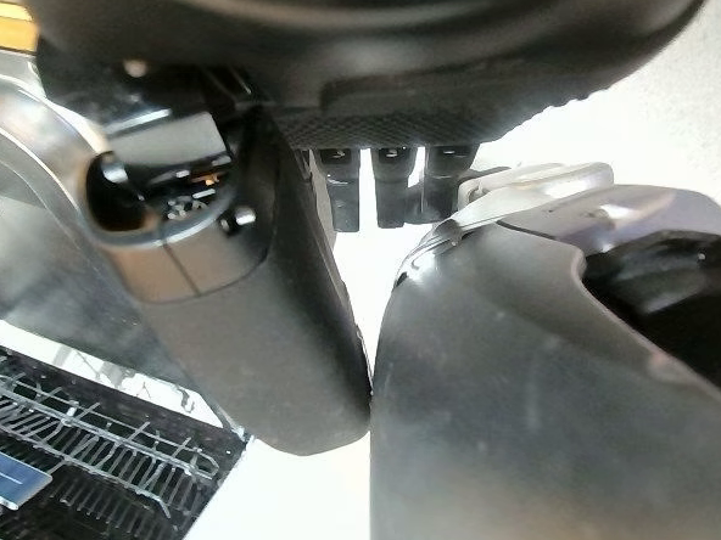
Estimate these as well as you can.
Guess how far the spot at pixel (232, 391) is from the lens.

0.067 meters.

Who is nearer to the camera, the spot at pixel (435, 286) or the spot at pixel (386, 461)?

The spot at pixel (386, 461).

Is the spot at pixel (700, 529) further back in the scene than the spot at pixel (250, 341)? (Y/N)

N.

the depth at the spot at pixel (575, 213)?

0.098 meters.

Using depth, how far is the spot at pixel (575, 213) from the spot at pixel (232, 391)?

0.093 meters.

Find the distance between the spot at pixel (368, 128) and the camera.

0.073 meters.

